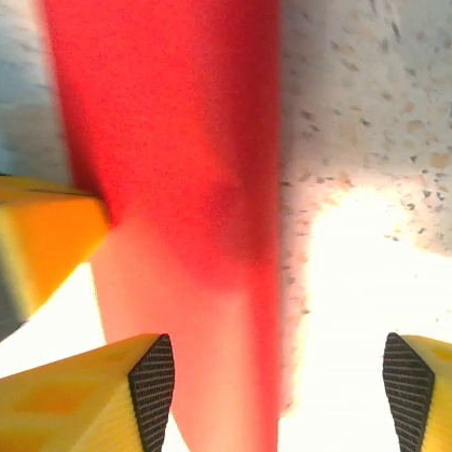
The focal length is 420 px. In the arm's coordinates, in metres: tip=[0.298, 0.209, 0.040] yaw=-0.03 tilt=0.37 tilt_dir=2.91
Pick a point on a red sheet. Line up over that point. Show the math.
Red sheet: pixel (162, 23)
Where the gripper would land: (322, 271)
Error right in the image ≈ -0.044 m
Error up in the image ≈ 0.069 m
Image right, in the arm's axes = (cos(yaw), sin(yaw)) = (cos(-0.03), sin(-0.03)) = (1.000, -0.030)
Image up, in the arm's axes = (-sin(yaw), cos(yaw)) = (0.030, 1.000)
Move = error right × image right + error up × image up = -0.044 × (1.000, -0.030) + 0.069 × (0.030, 1.000) = (-0.042, 0.070) m
Target = tip + move = (0.298, 0.209) + (-0.042, 0.070) = (0.256, 0.279) m
Length of the move = √((-0.042)² + 0.070²) = 0.082 m
Lined up already (within 0.02 m)? 0.082 ≥ 0.02, so no
